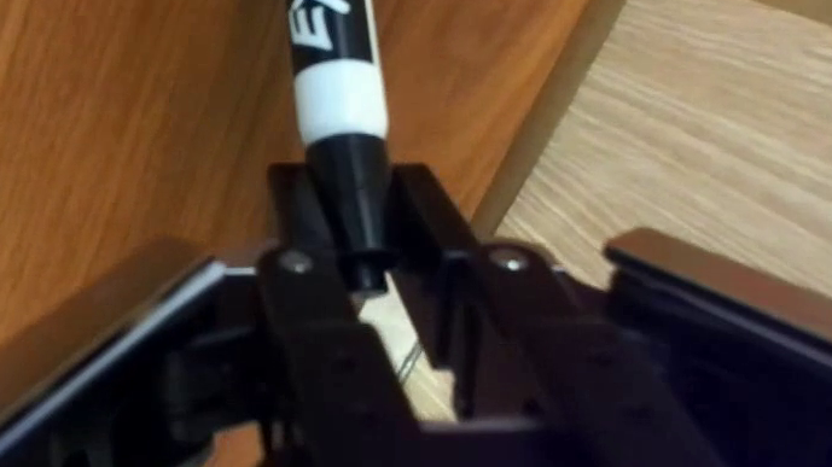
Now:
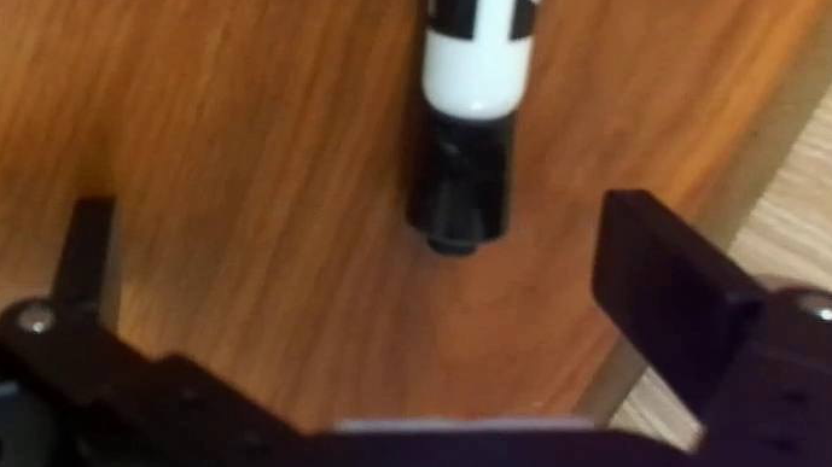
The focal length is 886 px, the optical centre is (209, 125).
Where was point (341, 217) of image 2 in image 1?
hidden
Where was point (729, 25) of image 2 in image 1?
out of view
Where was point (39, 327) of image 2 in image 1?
on the gripper
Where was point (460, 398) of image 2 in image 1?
hidden
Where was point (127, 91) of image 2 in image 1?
out of view
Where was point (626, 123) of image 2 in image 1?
[498, 7]
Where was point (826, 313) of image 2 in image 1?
on the gripper
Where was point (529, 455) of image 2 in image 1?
on the gripper
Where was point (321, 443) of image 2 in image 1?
on the gripper
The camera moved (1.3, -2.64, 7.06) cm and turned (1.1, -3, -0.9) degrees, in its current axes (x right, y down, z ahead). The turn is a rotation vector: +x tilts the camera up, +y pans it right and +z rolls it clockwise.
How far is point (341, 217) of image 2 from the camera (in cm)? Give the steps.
In image 1: hidden, so can't triangulate
Estimated depth ≈ 16.9 cm
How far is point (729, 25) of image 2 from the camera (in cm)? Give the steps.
In image 1: out of view, so can't triangulate
Estimated depth ≈ 16.5 cm
